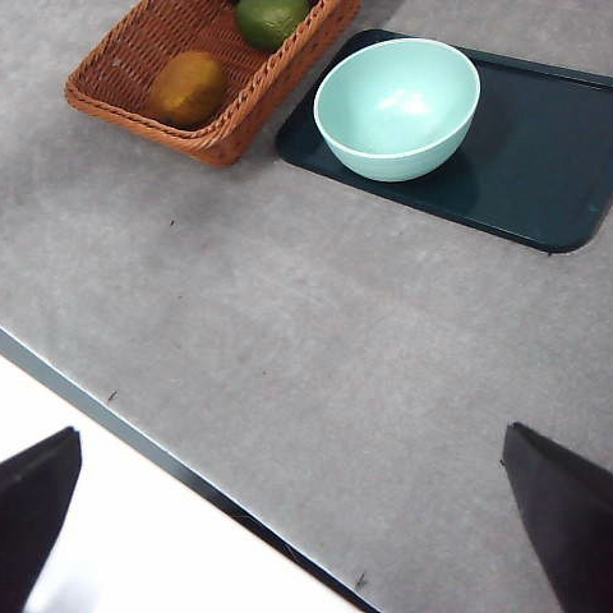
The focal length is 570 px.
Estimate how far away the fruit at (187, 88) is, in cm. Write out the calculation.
True size ~ 5.7 cm
Endpoints: (165, 68), (213, 111)
Size in the image = sqrt((213 - 165)**2 + (111 - 68)**2) = 64 px
Distance from the camera = focal length * true size / size in the image = 570 * 5.7 / 64 = 50.8 cm
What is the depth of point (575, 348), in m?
0.36
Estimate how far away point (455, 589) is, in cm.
31.6
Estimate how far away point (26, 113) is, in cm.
62.2
